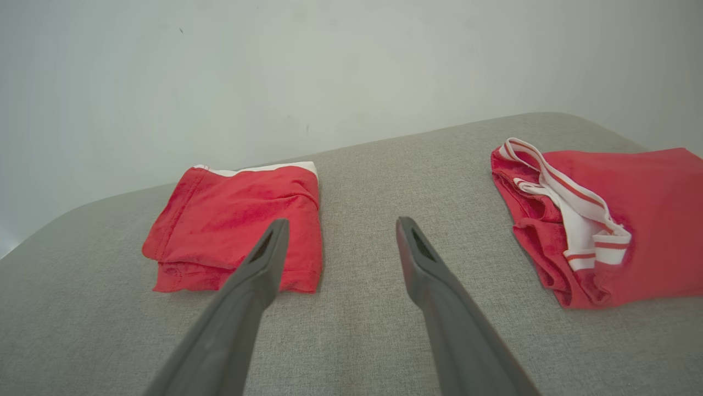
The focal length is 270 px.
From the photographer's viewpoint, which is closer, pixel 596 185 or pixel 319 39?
pixel 596 185

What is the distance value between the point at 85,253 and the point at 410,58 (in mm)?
632

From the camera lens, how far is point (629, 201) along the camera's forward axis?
0.192 m

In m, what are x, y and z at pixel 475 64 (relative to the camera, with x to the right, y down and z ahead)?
(0.250, -0.313, 0.532)

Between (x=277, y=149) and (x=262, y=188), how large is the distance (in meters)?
0.402

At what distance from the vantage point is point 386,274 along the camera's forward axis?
22.6cm

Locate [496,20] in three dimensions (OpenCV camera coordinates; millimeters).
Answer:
(270, -374, 487)

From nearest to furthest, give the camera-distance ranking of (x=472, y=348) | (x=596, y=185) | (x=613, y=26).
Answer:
(x=472, y=348), (x=596, y=185), (x=613, y=26)

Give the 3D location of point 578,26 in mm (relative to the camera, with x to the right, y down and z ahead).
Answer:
(434, -370, 485)

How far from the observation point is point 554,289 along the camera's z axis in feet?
0.601

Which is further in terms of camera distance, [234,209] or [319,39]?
[319,39]

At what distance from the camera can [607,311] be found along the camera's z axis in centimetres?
17.2

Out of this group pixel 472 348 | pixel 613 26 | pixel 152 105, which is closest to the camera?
pixel 472 348

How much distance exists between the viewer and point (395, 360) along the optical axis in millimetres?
179

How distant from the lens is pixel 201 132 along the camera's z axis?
0.627 metres

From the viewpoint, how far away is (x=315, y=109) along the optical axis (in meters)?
0.593

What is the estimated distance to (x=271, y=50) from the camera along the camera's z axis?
1.728 ft

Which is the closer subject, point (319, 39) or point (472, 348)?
point (472, 348)

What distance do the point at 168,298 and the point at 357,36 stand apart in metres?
0.535

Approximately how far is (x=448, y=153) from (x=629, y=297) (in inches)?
9.76

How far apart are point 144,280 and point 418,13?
60.4 cm

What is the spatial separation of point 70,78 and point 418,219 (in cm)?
82.2

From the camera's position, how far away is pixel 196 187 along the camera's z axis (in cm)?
30.0
